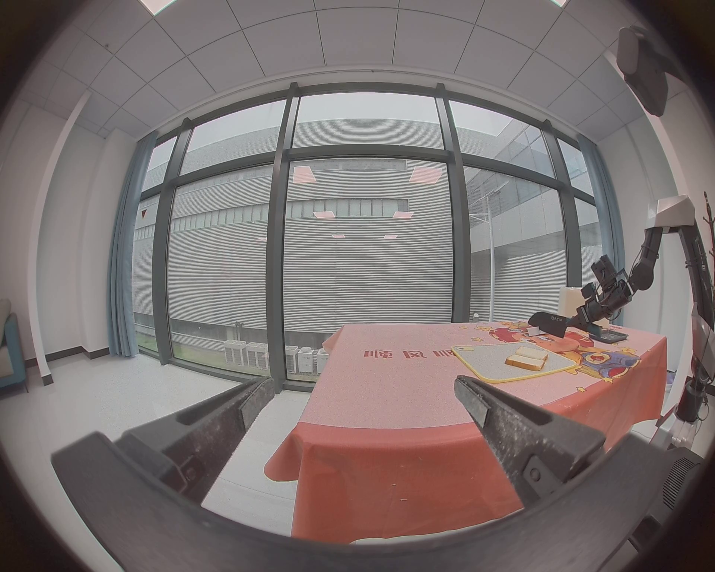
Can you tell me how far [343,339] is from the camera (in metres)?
0.556

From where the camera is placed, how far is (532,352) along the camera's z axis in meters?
0.351

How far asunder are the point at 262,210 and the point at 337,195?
0.648 metres

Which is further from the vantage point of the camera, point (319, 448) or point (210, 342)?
point (210, 342)

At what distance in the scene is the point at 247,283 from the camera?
1509 millimetres

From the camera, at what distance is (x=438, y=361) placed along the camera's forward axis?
15.19 inches

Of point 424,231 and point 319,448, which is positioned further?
point 424,231

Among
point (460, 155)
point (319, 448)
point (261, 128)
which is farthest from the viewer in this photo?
point (261, 128)

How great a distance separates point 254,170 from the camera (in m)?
1.482

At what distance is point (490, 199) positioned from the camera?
56.04 inches

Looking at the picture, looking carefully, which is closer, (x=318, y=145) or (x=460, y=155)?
(x=460, y=155)

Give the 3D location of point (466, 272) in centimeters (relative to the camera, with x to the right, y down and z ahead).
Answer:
(81.4, -9.0, 132.9)

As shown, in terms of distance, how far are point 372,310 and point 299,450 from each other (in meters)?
1.367

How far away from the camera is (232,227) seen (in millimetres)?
1510

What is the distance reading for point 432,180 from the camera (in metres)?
1.466

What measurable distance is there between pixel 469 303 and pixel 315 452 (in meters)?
1.462

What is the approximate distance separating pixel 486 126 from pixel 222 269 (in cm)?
293.6

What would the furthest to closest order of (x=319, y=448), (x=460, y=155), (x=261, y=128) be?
(x=261, y=128)
(x=460, y=155)
(x=319, y=448)

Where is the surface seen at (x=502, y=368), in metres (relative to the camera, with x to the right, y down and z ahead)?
(0.293, 0.169, 0.316)

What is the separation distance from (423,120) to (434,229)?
3.659 feet

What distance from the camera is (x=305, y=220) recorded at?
4.951 ft

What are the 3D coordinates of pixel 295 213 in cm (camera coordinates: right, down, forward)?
(-51.0, -58.6, 151.1)

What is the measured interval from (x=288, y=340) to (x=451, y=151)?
211.7cm
